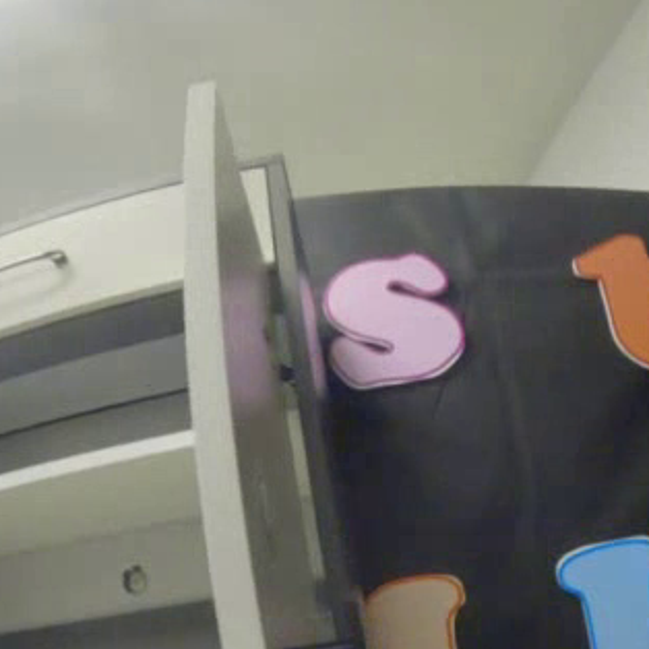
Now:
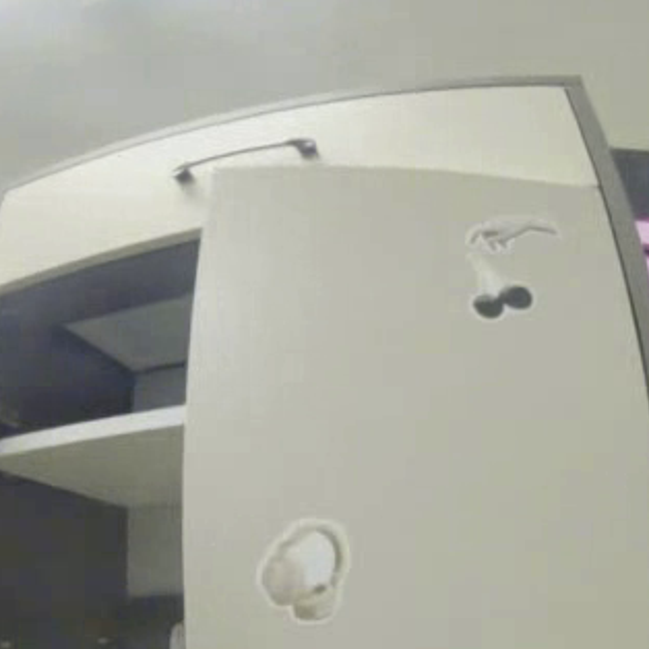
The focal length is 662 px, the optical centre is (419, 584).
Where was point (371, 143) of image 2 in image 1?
[111, 247]
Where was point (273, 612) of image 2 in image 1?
moved
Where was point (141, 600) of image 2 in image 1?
out of view
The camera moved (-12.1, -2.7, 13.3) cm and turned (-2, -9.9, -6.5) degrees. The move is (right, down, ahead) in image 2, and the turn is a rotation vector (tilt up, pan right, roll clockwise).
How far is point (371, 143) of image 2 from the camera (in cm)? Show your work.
Match in image 1: (111, 247)
Lens distortion: too large to triangulate
Estimated depth ≈ 38.9 cm
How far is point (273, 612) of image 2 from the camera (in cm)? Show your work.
Match in image 1: it moved, so can't triangulate
Estimated depth ≈ 30.4 cm
